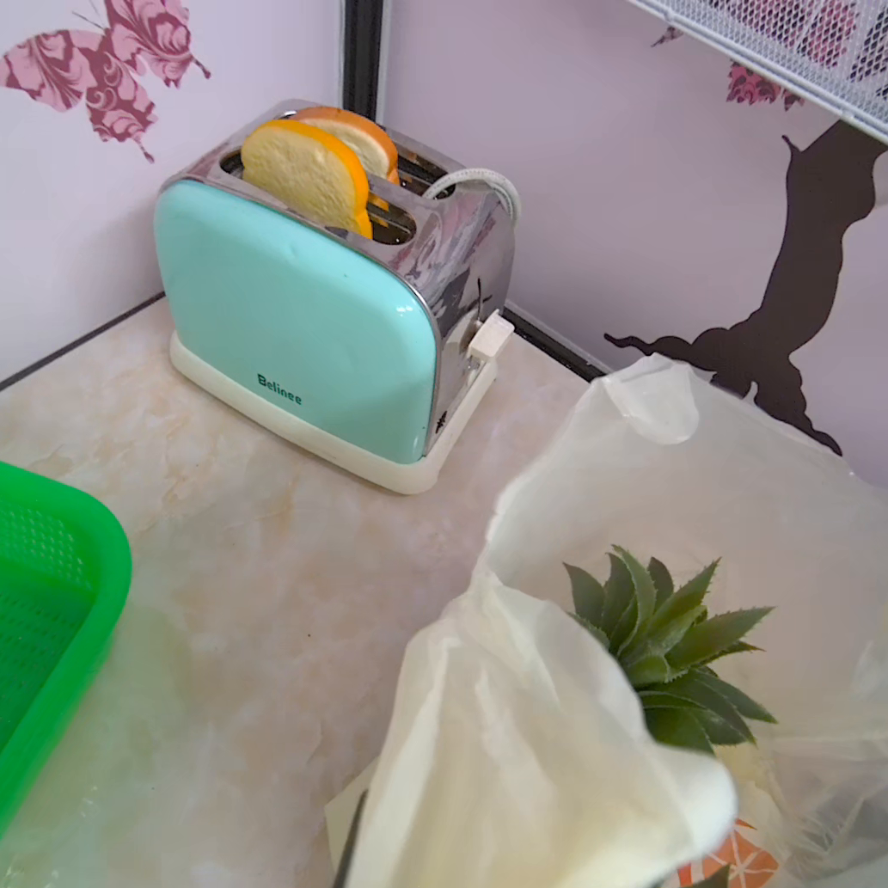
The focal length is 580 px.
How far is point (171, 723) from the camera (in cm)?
39.4
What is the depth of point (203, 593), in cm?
44.4
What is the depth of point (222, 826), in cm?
36.5
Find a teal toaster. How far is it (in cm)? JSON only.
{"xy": [344, 334], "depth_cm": 40.2}
